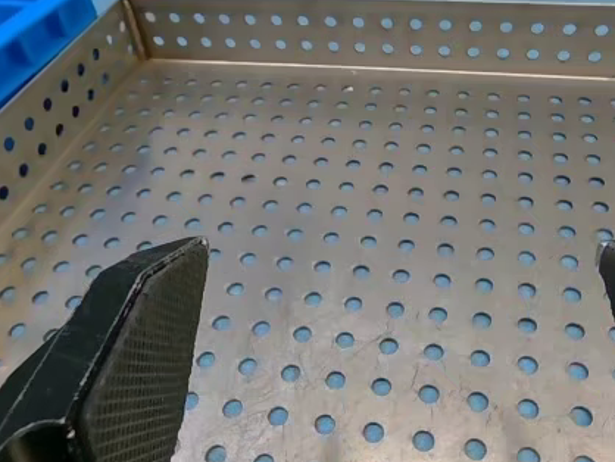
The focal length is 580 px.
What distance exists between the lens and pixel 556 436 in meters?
0.169

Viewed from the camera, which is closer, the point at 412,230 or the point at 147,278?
the point at 147,278

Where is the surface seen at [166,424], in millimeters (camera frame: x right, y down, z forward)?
(-19, 26, 81)

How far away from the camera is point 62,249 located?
0.806 ft

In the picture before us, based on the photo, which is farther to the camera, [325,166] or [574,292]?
[325,166]

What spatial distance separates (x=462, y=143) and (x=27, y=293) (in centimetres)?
19.4

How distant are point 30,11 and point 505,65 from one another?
23.5 centimetres

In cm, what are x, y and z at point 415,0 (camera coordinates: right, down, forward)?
(5.4, -11.6, 28.3)

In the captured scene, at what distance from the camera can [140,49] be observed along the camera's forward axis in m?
0.337

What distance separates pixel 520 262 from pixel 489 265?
12 millimetres

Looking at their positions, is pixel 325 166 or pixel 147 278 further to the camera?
pixel 325 166

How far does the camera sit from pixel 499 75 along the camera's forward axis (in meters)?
0.293

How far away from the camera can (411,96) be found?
28.9cm

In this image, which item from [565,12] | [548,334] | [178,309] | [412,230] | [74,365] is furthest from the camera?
[565,12]

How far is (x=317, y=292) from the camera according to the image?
0.215m

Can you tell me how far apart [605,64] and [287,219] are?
180 mm

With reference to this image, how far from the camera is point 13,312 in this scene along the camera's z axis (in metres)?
0.225

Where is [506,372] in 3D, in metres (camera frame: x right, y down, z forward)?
(0.064, 0.045, 0.184)

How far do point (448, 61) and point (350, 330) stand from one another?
0.166 metres

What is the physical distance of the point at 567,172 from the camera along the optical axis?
24.0cm

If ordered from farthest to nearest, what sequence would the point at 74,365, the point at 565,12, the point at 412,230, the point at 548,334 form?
the point at 565,12, the point at 412,230, the point at 548,334, the point at 74,365

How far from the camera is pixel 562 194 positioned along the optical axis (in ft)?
0.762

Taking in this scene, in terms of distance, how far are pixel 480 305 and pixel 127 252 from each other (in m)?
0.141
